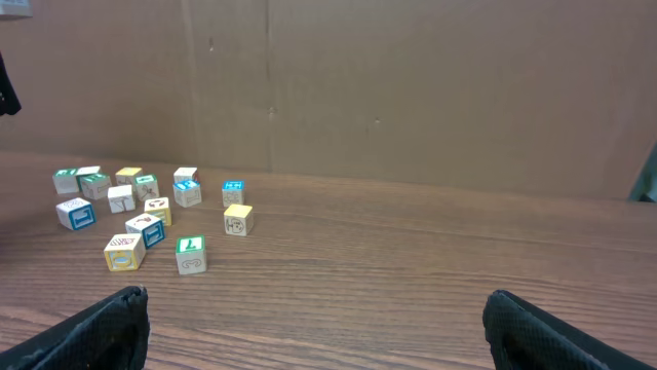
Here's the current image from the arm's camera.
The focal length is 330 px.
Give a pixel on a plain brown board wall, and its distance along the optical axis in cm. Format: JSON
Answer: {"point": [411, 82], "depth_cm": 55.4}
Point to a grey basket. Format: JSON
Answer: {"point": null}
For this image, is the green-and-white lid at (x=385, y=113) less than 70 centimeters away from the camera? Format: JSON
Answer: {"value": null}
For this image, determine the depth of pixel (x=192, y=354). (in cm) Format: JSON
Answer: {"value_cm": 28.7}
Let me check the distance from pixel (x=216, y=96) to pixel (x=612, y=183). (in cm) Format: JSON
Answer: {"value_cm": 72.9}
